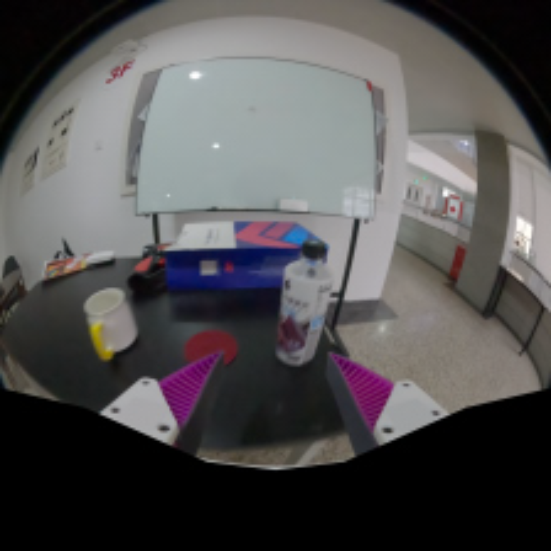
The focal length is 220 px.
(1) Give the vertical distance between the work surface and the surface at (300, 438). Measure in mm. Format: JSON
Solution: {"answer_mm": 0}
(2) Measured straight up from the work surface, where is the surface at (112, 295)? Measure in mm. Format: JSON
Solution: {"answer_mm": 75}
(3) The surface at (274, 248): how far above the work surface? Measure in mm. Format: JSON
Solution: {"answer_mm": 100}
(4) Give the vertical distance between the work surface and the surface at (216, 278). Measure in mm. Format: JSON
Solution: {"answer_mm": 25}
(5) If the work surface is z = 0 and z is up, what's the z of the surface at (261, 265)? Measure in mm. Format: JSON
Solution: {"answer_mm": 56}
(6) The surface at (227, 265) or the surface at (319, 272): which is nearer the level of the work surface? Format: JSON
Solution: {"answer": "surface at (227, 265)"}
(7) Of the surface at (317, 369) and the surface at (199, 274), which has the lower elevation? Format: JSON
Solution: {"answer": "surface at (317, 369)"}
